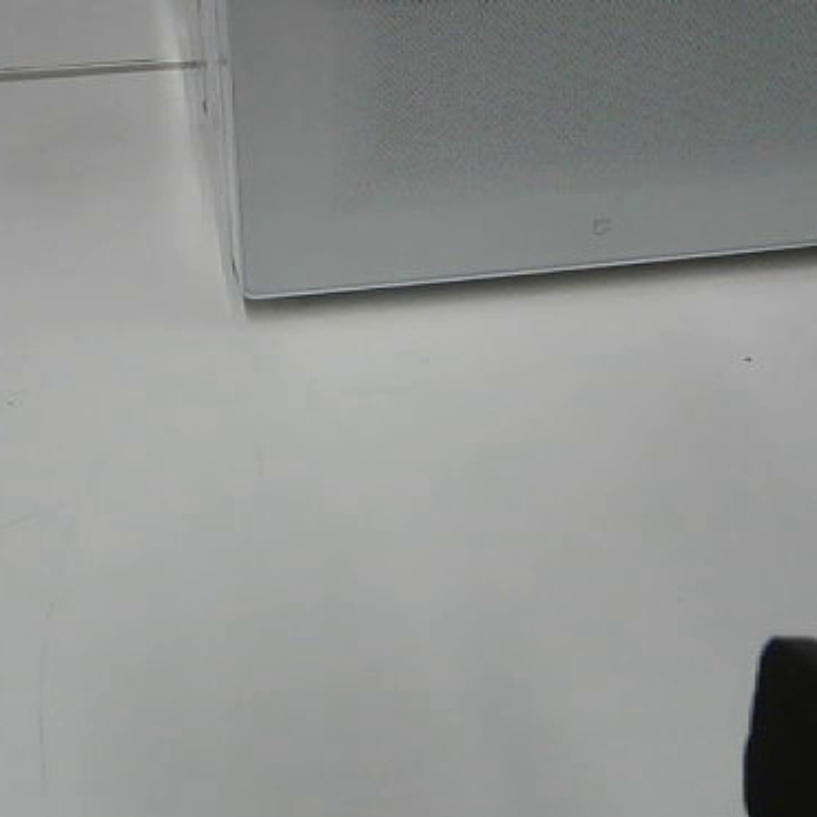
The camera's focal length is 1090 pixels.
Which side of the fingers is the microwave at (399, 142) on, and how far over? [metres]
Should be 0.040 meters right.
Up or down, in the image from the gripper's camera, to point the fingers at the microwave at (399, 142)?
Go up.
